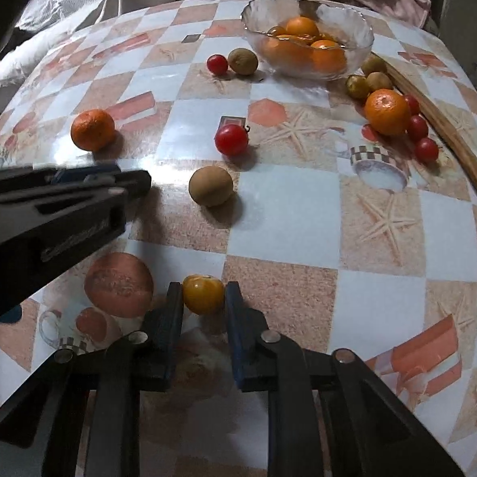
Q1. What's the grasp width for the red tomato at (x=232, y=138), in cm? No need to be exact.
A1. Just about 2 cm.

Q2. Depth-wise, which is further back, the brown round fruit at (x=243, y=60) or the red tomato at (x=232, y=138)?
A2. It would be the brown round fruit.

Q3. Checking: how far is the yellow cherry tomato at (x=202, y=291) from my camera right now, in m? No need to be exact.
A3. Maybe 0.11 m.

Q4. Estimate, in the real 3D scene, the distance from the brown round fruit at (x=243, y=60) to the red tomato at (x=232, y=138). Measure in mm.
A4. About 92 mm apart.

